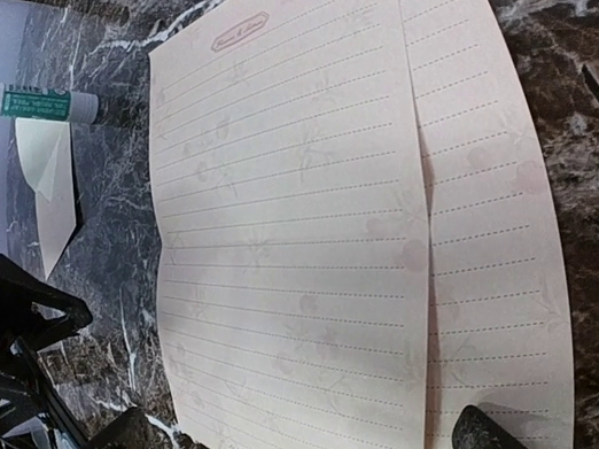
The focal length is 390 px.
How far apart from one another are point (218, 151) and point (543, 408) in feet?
0.482

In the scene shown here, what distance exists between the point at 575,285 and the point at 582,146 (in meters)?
0.033

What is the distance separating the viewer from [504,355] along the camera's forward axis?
86 mm

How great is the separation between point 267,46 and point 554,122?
105mm

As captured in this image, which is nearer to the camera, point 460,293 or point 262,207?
point 460,293

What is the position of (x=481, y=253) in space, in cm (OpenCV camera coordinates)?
(4.6, 0.7, 9.2)

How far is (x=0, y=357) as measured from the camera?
0.187m

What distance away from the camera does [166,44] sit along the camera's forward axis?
7.58 inches

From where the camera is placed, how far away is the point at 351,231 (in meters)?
0.118

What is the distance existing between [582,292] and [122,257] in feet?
0.769

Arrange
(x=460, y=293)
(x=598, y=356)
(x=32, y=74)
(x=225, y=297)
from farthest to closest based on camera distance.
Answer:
(x=32, y=74) → (x=225, y=297) → (x=460, y=293) → (x=598, y=356)

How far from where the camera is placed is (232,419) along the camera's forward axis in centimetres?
16.0

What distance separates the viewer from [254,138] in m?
0.146

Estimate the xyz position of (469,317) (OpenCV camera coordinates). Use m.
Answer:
(0.044, 0.024, 0.093)

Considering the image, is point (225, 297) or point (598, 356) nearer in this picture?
point (598, 356)

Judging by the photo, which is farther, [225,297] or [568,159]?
[225,297]

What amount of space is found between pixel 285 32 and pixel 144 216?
127 millimetres

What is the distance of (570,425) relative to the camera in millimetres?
73

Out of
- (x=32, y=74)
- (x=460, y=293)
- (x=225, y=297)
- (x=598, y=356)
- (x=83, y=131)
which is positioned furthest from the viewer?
(x=32, y=74)

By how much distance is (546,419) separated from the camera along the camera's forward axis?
77mm

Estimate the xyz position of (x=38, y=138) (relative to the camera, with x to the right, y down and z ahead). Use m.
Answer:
(-0.275, -0.092, 0.346)

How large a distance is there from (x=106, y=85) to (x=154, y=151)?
10.4cm

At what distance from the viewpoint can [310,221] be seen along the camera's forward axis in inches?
5.03
